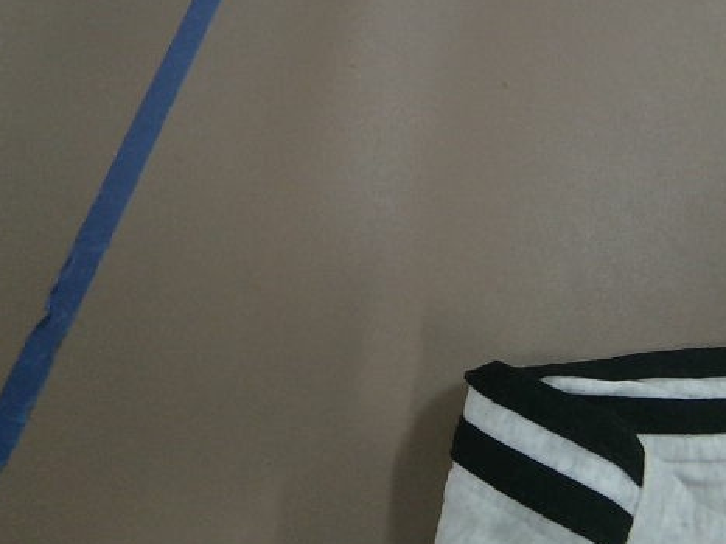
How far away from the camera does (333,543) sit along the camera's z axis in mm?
213

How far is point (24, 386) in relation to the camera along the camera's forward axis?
0.215 meters

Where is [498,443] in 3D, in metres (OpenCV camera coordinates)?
(0.039, 0.049, 0.208)

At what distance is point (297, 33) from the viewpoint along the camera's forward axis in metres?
0.278

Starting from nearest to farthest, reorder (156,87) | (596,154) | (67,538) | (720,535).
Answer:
(67,538) < (720,535) < (156,87) < (596,154)

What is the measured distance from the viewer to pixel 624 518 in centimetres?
21.0

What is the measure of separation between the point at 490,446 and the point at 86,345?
0.124 metres

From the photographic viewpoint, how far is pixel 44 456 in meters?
0.209

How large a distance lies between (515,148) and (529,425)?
11.4 cm

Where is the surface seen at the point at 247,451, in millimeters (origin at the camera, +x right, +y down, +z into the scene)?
(-34, 53, 219)

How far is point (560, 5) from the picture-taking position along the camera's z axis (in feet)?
1.010

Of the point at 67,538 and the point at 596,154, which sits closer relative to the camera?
the point at 67,538

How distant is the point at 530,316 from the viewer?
0.822 feet

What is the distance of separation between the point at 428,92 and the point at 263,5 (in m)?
0.073

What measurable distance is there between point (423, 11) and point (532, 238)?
106mm

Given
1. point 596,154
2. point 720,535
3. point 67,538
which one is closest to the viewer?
point 67,538

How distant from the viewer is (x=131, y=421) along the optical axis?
0.710 ft

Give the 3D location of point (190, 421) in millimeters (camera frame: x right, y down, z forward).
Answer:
(-51, 45, 219)

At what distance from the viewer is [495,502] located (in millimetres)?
205

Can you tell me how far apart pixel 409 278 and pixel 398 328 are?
0.061 feet

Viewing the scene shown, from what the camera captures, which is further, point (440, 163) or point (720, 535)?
point (440, 163)

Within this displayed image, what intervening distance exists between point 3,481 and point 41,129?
11.4 centimetres

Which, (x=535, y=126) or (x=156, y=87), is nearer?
(x=156, y=87)
